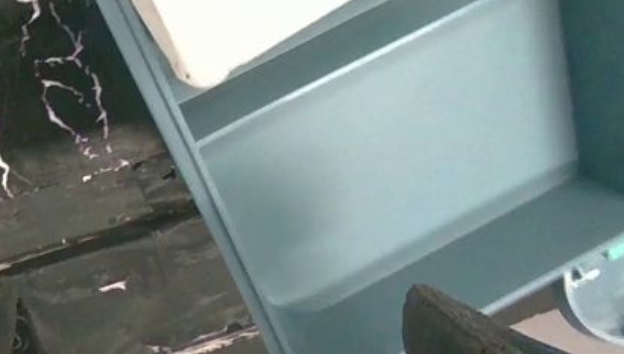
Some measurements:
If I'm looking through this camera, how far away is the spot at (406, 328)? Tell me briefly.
Depth: 0.151 metres.
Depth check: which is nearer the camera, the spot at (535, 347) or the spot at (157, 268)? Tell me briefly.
Should be the spot at (535, 347).
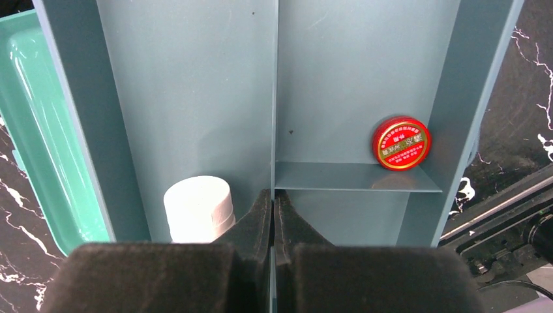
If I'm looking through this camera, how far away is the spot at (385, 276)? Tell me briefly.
Depth: 0.031 metres.
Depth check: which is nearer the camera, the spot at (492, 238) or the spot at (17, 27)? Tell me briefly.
Should be the spot at (17, 27).
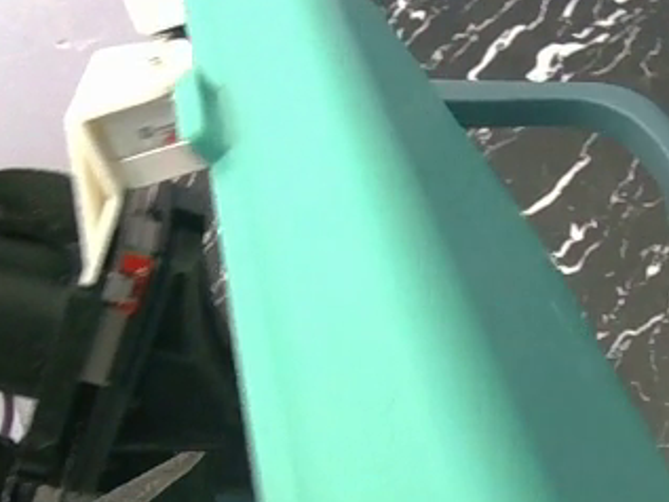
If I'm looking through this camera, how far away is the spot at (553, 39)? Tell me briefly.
Depth: 0.597 metres.
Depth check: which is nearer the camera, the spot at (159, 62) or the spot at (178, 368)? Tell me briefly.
Should be the spot at (159, 62).
